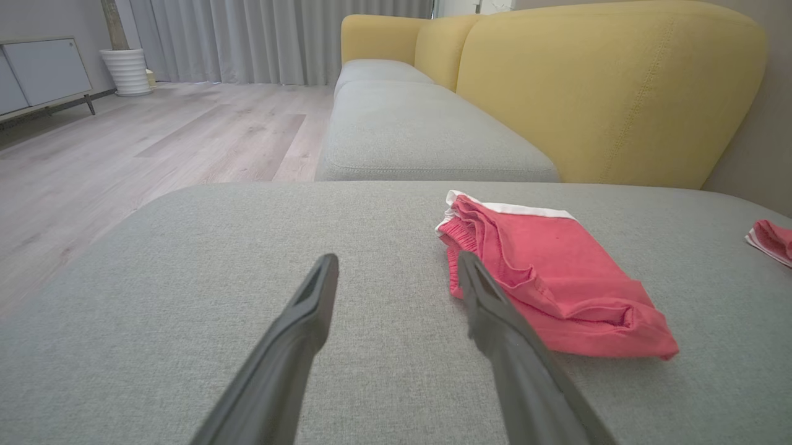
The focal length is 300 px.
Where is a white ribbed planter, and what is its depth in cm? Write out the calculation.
Pixel: (125, 60)
Opposite edges: (111, 74), (145, 67)
Size in the image = sqrt((145 - 111)**2 + (74 - 67)**2) = 35 px
Actual size ~ 27.2 cm
Depth = focal length * actual size / size in the image = 300 * 27.2 / 35 = 233.1 cm
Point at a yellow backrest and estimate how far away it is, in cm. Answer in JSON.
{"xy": [620, 81], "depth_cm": 57.9}
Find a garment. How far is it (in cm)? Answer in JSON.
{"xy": [586, 308], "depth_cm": 19.7}
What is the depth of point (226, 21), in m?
2.982
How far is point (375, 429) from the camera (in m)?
0.179
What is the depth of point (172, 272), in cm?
27.6
